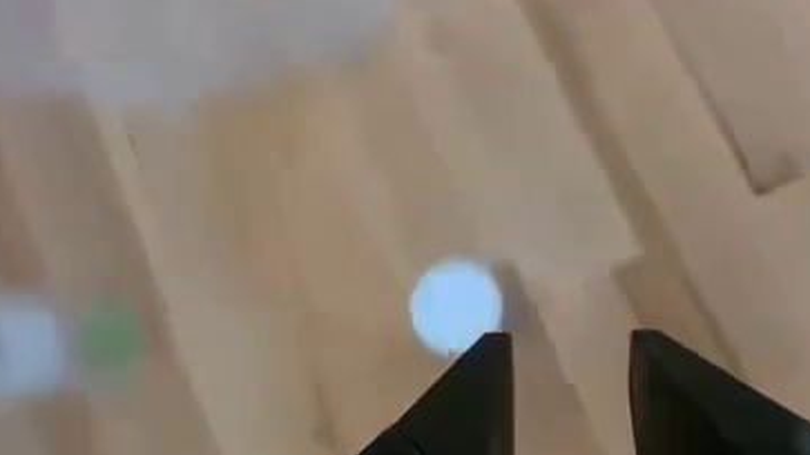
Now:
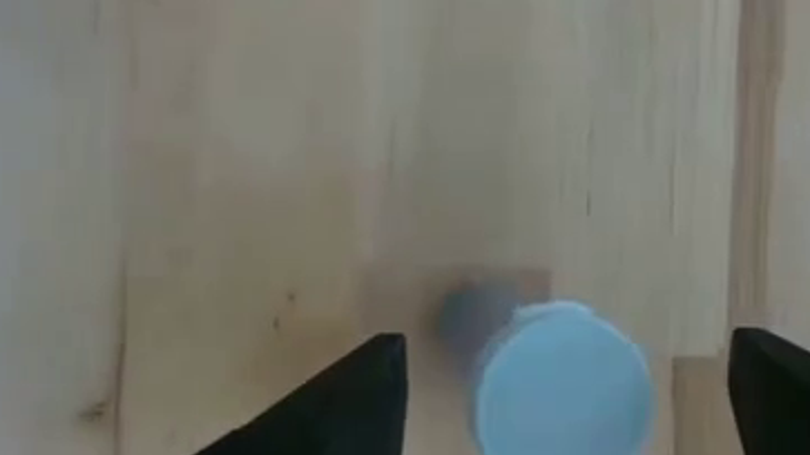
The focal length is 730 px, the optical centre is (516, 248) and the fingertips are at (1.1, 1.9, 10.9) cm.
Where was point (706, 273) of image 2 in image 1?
[605, 206]
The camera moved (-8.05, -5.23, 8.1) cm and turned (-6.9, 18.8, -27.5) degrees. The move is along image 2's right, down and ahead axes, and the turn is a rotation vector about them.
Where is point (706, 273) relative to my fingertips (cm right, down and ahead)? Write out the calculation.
In image 1: (605, 206)
Lens distortion: small
Without the rotation = (605, 206) rotated by (6.9, -18.8, 27.5) degrees = (403, 108)
Parallax in x = 403 - 706 = -303 px
Pixels from centre = 403 - 516 = -113 px
Depth = (focal length * move right - pixels from centre * move ahead) / parallax = (730 * (-8.05) - (-113) * 8.1) / (-303) = (-5876.5 - (-915.3)) / (-303) = -4961.2 / (-303) = 16.4 cm
Right of the camera = (x - centre x) * depth / focal length = (706 - 516) * 16.4 / 730 = 4.3 cm
Down from the camera = (y - centre y) * depth / focal length = (273 - 248) * 16.4 / 730 = 0.6 cm
From the fingertips = (right, down, depth) - fingertips = (4.3, 0.6, 16.4) - (1.1, 1.9, 10.9) = (3.2, -1.3, 5.5) cm
Between the fingers? no
